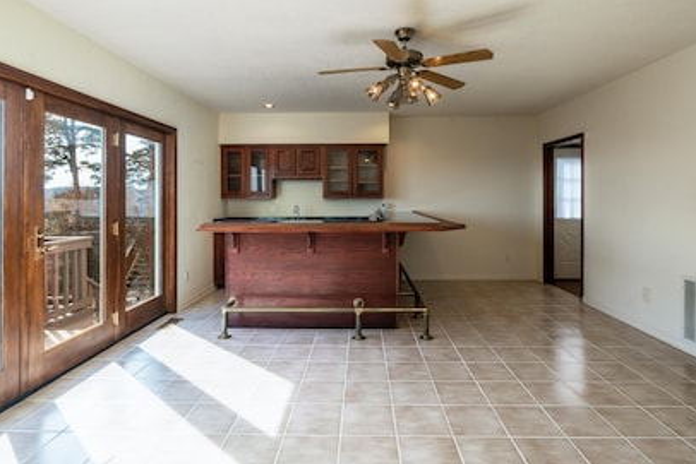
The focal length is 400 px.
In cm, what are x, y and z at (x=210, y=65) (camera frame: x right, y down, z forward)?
(-130, -158, 365)

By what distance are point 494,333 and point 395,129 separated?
337 centimetres

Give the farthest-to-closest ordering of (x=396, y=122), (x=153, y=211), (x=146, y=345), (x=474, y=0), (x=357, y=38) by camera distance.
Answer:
(x=396, y=122)
(x=153, y=211)
(x=146, y=345)
(x=357, y=38)
(x=474, y=0)

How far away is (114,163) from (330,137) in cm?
300

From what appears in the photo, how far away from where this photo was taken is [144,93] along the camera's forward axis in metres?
3.83

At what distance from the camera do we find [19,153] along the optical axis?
98.3 inches

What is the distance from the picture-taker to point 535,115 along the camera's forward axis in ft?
19.3

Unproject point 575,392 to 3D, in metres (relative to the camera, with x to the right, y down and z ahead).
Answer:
(1.50, 1.04, 2.70)

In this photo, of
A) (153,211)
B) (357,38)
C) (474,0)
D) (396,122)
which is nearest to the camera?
(474,0)

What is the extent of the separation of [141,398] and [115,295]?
1.29 m

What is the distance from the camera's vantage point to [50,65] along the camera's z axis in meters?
2.67

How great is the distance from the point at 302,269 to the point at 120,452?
213 centimetres

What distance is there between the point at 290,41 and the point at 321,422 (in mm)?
2702

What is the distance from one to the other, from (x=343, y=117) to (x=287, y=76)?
1811mm

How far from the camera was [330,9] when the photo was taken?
2.49 m

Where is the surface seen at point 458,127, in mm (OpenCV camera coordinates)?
(1706, -1636, 5979)

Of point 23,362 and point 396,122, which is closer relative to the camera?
point 23,362

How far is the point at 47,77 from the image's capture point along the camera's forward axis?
265cm

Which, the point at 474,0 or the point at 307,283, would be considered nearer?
the point at 474,0

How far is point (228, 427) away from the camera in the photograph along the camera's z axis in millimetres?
2346

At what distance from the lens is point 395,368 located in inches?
122

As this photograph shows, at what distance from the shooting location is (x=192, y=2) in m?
2.43

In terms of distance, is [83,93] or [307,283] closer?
[83,93]
